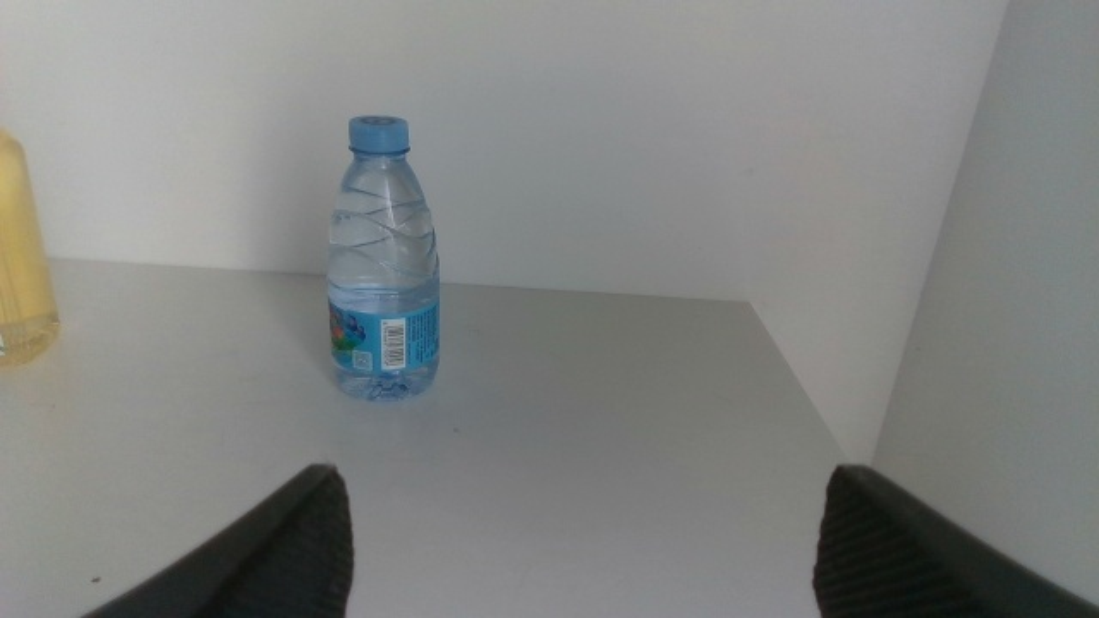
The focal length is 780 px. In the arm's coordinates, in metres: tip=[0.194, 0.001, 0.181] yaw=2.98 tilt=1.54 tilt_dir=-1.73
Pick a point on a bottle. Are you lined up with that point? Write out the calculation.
Bottle: at (383, 260)
Where the gripper would land, going straight down: below the picture
Gap right in the picture ~ -0.099 m
Gap up in the picture ~ 0.338 m
Picture right, in the arm's axes = (cos(yaw), sin(yaw)) = (cos(2.98), sin(2.98)) = (-0.987, 0.161)
Picture up, in the arm's axes = (-sin(yaw), cos(yaw)) = (-0.161, -0.987)
Move = gap right * picture right + gap up * picture up = -0.099 * (-0.987, 0.161) + 0.338 * (-0.161, -0.987) = (0.043, -0.350) m
Target = tip + move = (0.194, 0.001) + (0.043, -0.350) = (0.237, -0.349) m
Distance to move = sqrt(0.043**2 + (-0.350)**2) = 0.353 m
Lined up (within 0.02 m)? 0.353 >= 0.02, so no
